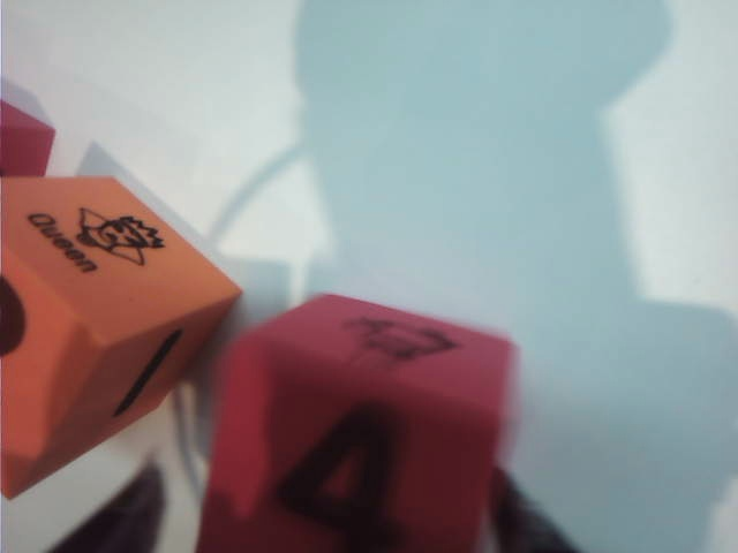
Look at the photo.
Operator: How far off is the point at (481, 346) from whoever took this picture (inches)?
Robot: 4.7 in
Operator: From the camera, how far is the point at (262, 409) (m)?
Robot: 0.089 m
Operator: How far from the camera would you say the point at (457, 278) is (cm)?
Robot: 13.0 cm
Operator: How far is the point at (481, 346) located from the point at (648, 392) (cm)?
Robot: 4.1 cm
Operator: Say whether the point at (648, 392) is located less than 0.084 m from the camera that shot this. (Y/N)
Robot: N
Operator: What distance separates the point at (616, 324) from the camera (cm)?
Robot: 12.2 cm
